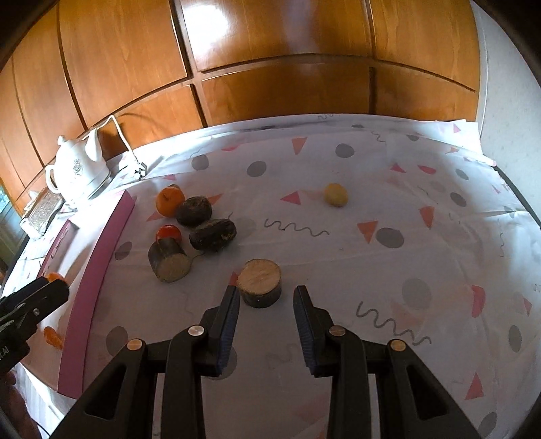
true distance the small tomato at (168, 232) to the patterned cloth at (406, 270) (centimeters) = 23.8
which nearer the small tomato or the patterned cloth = patterned cloth
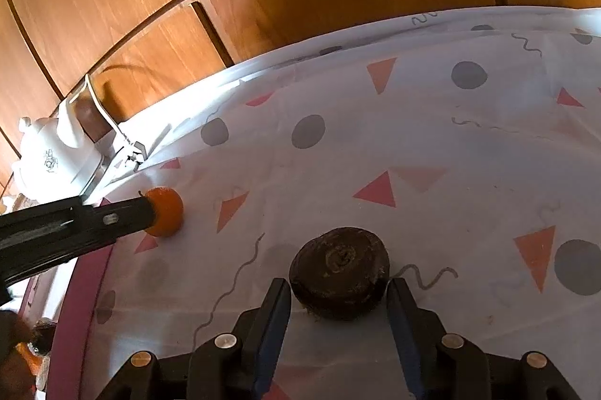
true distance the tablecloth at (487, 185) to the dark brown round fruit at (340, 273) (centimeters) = 9.7
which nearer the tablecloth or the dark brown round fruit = dark brown round fruit
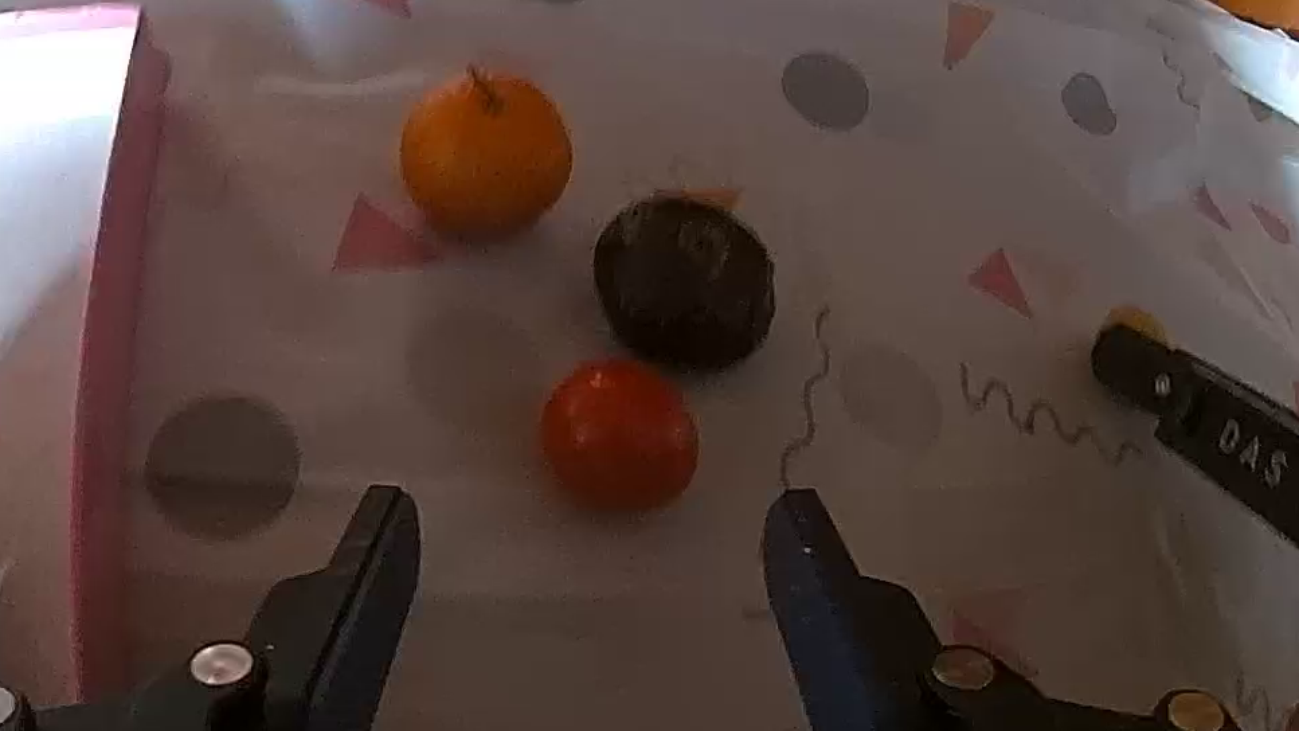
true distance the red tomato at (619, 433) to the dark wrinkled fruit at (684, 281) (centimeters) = 4.2
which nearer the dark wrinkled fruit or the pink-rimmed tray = pink-rimmed tray
